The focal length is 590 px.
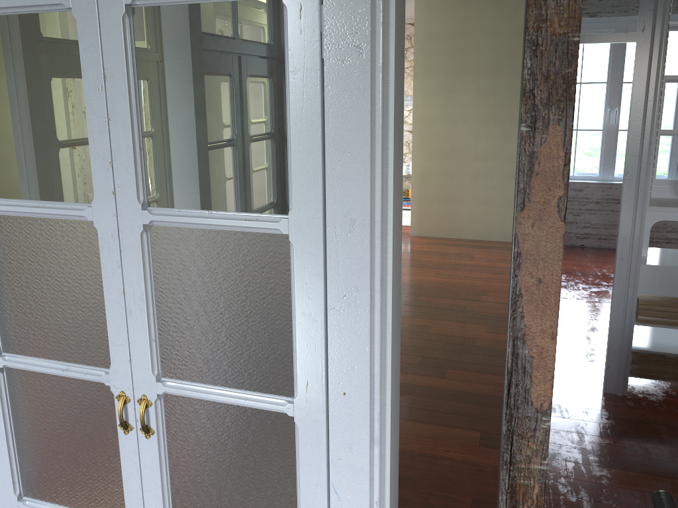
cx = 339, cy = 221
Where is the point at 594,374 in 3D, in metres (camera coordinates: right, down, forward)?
(1.72, 1.03, 3.96)

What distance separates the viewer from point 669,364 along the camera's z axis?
141 inches

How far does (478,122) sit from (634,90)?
3962mm

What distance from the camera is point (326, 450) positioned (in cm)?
133

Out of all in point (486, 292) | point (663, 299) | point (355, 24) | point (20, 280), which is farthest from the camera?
point (486, 292)

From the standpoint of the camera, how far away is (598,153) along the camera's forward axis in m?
7.03

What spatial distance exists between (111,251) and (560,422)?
9.54 ft

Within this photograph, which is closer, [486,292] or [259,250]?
[259,250]

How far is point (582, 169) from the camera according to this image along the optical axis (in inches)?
281

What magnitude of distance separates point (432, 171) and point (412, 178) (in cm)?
27

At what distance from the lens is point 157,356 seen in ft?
4.73

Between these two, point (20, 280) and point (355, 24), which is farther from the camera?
point (20, 280)

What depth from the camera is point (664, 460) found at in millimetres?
3026

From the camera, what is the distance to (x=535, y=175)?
0.81 m

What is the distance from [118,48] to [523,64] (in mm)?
1313

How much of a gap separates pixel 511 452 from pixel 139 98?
103 centimetres

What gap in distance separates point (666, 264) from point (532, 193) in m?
3.17

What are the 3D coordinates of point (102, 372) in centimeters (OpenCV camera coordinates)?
(-60, 39, 150)

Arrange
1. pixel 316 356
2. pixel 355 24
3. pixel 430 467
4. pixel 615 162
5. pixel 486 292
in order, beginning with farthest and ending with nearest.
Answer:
1. pixel 615 162
2. pixel 486 292
3. pixel 430 467
4. pixel 316 356
5. pixel 355 24

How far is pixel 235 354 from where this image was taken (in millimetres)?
1374

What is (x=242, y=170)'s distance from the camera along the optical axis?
1.27m

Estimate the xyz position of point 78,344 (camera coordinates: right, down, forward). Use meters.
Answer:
(-0.67, 0.32, 1.51)

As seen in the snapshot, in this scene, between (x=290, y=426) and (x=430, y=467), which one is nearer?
(x=290, y=426)
